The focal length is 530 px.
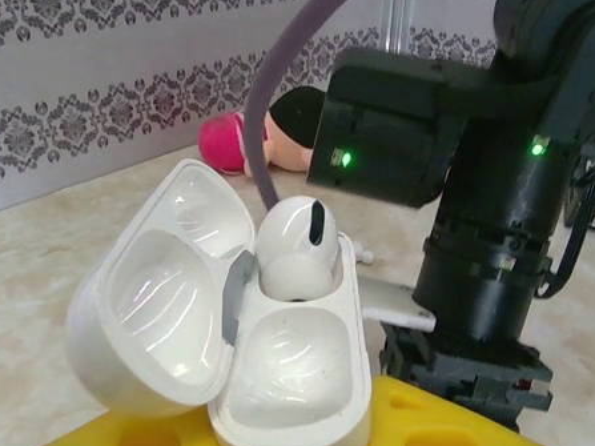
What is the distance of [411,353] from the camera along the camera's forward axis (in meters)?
0.254

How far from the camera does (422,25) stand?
2.917 feet

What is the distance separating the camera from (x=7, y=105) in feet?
1.739

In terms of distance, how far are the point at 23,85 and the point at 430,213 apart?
1.474 feet

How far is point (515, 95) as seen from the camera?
0.214 meters

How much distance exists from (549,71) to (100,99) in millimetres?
518

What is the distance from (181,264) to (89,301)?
0.069 ft

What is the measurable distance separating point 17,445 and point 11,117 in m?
0.349

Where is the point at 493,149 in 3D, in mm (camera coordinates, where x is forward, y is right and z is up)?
(239, 90, 34)

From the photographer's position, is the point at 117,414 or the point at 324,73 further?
the point at 324,73

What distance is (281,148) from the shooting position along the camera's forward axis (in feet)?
2.008

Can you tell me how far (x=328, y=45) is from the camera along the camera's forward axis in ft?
2.747

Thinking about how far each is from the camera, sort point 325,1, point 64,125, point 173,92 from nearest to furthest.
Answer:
point 325,1
point 64,125
point 173,92

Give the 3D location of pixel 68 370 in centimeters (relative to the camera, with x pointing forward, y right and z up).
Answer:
(37.7, -16.5, -10.6)

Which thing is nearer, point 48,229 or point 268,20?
point 48,229

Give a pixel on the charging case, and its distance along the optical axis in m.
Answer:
(292, 396), 0.071 m

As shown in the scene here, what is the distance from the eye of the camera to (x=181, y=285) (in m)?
0.077

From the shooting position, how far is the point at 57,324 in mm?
417
